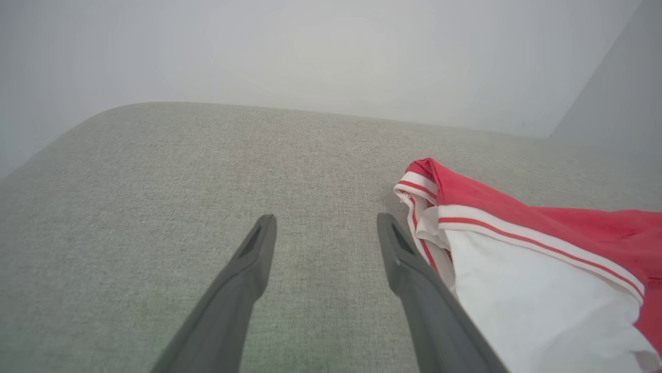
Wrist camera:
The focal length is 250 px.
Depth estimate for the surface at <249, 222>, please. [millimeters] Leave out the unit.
205
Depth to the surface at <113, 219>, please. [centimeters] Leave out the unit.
19.9
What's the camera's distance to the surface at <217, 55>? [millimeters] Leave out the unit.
513
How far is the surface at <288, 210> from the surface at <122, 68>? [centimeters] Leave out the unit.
56.5
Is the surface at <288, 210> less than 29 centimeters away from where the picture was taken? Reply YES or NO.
YES
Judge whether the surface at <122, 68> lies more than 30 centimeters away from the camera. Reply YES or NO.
YES
